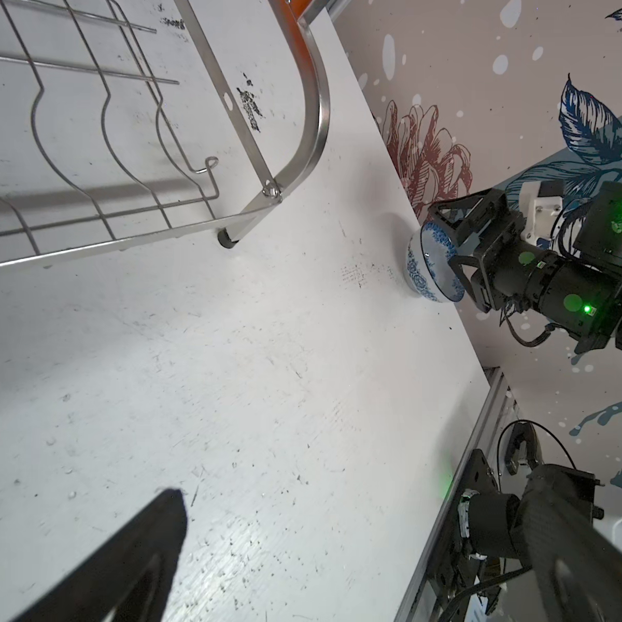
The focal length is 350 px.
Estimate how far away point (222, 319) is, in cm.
28.3
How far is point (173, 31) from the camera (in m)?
0.329
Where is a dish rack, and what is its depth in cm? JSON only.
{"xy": [46, 210], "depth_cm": 21.5}
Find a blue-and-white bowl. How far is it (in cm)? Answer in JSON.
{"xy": [429, 275], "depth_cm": 46.4}
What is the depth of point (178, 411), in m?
0.238
